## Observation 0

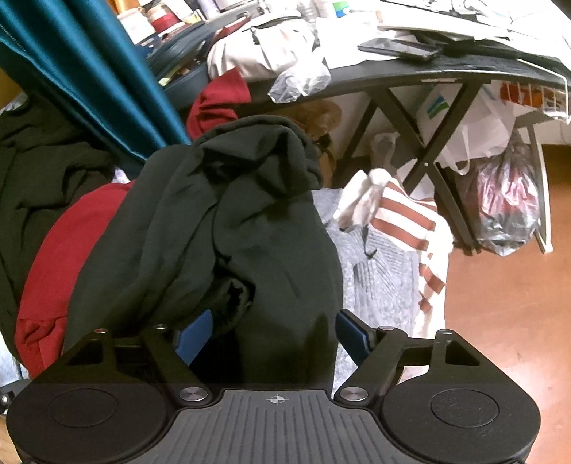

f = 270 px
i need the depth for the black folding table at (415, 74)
348 mm.
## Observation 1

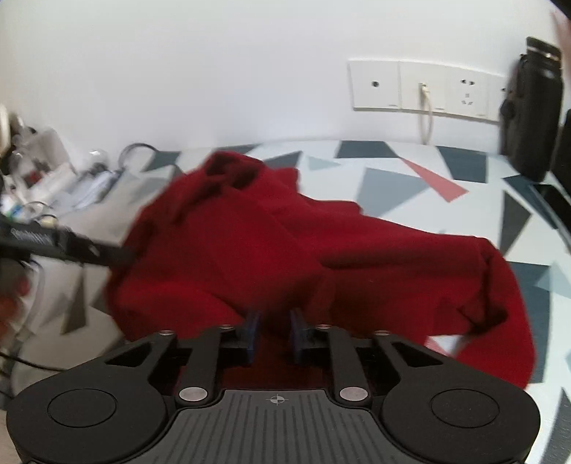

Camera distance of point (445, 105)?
380 mm.
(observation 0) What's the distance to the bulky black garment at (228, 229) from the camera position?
188 mm.
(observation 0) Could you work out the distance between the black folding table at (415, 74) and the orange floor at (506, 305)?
832 mm.
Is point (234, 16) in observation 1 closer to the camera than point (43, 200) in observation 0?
No.
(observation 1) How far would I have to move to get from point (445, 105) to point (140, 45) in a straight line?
600 mm.
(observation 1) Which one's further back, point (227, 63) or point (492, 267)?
Point (227, 63).
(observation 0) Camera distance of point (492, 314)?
710 mm.
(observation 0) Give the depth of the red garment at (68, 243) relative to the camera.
207 mm.
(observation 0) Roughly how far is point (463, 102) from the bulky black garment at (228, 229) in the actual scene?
534 mm.
